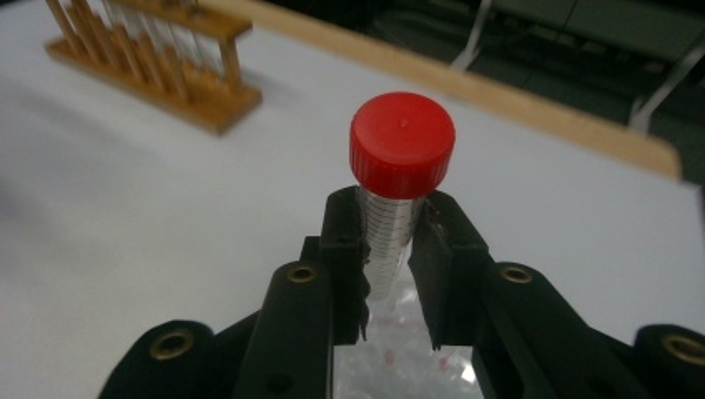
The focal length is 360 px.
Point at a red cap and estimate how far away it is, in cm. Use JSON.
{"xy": [403, 130], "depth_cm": 5.8}
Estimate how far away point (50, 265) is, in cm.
24.6
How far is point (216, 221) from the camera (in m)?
0.279
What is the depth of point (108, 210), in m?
0.279
